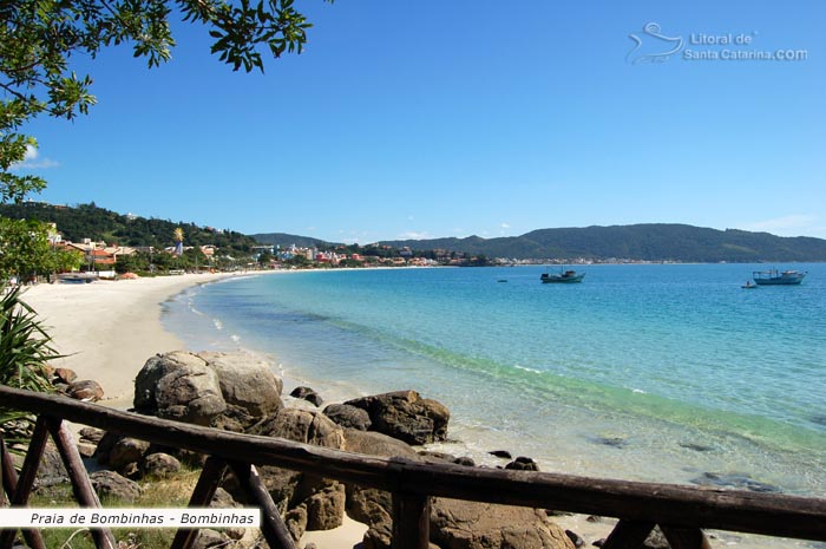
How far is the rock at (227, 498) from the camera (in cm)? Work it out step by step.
Edge pixels: (209, 504), (243, 504)
Physical size: about 34.4 cm
Size in pixels = 243 - 209 = 34 px
Focal length: about 540 px
Distance = focal length * physical size / size in pixels = 540 * 34.4 / 34 = 546.4 cm
